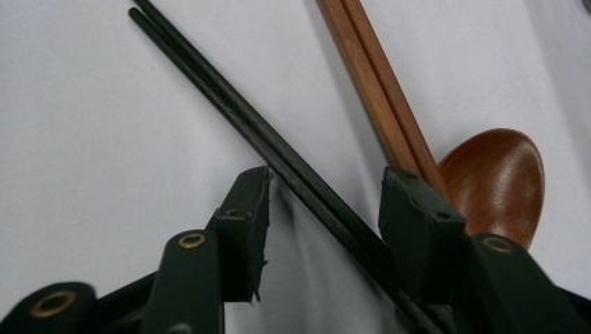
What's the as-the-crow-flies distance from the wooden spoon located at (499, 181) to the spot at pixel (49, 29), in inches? Roughly 6.6 inches.
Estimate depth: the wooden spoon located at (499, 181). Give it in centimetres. Roughly 10.1 centimetres.
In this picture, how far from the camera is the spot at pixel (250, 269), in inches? Roughly 2.6 inches.
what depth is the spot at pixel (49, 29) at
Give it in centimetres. Roughly 11.0 centimetres.
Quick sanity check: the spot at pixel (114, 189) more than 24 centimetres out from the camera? No.
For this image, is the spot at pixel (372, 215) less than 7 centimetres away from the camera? No.
